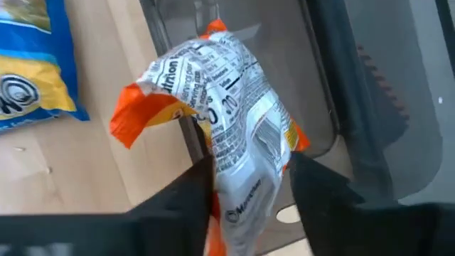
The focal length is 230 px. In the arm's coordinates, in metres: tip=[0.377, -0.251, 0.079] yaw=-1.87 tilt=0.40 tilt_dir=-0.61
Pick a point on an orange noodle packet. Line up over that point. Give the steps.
Orange noodle packet: pixel (227, 114)
Where the gripper would land: (249, 166)
Error right in the picture ~ -0.012 m
Error up in the picture ~ 0.023 m
Picture right, in the arm's axes = (cos(yaw), sin(yaw)) = (cos(-1.87), sin(-1.87)) = (-0.295, -0.956)
Picture up, in the arm's axes = (-sin(yaw), cos(yaw)) = (0.956, -0.295)
Move = error right * picture right + error up * picture up = -0.012 * (-0.295, -0.956) + 0.023 * (0.956, -0.295) = (0.026, 0.005) m
Target = tip + move = (0.377, -0.251) + (0.026, 0.005) = (0.403, -0.246) m
Distance to move = sqrt(0.026**2 + 0.005**2) = 0.026 m
Lined up already (within 0.02 m)? 0.026 >= 0.02, so no
